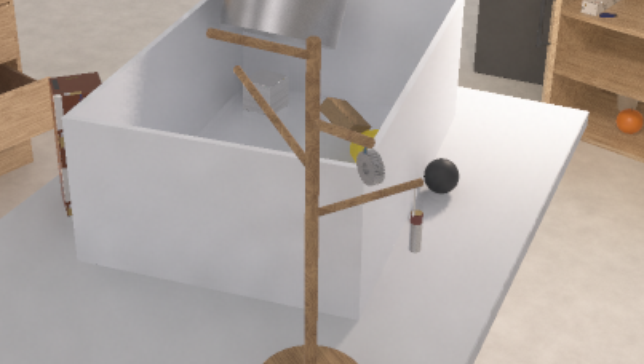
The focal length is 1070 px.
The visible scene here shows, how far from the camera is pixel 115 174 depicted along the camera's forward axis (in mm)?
1372

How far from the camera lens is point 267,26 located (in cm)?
162.7

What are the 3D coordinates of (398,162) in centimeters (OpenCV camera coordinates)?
(10.3, -2.7, 144.0)

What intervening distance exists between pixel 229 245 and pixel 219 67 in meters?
0.53

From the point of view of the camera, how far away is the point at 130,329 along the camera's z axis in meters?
1.34

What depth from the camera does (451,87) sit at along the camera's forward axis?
1.76 m

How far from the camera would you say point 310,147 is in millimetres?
1084

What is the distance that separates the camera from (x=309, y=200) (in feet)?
3.66

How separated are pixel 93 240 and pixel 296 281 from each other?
0.29m

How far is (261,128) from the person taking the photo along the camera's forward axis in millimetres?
1797

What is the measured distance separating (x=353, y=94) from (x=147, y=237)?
0.60m

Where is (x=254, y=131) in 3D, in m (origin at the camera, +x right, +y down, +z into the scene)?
(-0.113, -0.084, 1.787)

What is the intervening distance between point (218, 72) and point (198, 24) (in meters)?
0.13

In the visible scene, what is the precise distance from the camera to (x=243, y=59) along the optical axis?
192.2 cm

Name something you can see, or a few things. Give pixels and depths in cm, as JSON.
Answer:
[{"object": "cube", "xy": [270, 90], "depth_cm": 180.9}, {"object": "box", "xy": [344, 115], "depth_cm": 165.2}, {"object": "gear", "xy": [371, 168], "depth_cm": 98.9}, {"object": "ball", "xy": [441, 176], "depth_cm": 159.5}]
